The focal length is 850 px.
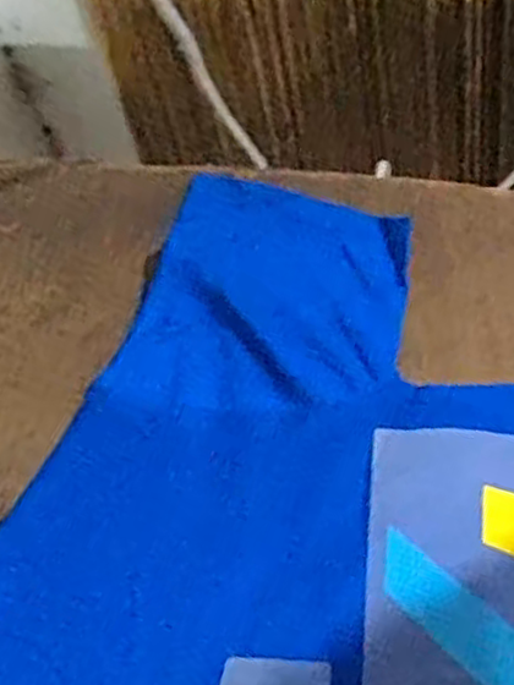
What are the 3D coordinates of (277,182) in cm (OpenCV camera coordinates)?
(1.7, -11.9, 65.7)

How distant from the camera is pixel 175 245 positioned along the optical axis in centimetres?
63.1

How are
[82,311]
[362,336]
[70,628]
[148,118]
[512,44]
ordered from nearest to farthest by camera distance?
1. [70,628]
2. [362,336]
3. [82,311]
4. [512,44]
5. [148,118]

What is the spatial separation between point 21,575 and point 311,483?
18.8cm

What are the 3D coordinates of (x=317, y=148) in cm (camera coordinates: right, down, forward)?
(6.3, -19.4, 87.5)

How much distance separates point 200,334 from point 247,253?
0.232 ft

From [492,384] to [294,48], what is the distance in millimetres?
381

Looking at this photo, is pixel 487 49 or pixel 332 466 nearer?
pixel 332 466

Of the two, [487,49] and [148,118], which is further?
[148,118]

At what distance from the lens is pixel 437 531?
51.5 cm

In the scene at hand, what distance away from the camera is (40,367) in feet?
2.028

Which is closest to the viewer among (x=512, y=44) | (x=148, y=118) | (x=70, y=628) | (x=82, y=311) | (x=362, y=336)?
(x=70, y=628)

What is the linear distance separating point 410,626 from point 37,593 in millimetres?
229

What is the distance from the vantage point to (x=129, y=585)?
529 millimetres

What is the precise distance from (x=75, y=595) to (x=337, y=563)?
161 mm

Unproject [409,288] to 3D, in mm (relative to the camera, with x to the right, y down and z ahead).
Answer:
(108, -38, 596)

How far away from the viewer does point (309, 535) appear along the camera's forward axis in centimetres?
52.4

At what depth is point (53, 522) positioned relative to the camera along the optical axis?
55.9 centimetres

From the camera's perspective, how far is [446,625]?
0.489 metres

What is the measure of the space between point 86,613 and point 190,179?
326 mm

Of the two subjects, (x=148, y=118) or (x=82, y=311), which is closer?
(x=82, y=311)

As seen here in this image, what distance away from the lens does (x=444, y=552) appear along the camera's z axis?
1.668ft

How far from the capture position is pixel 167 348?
59.4 cm
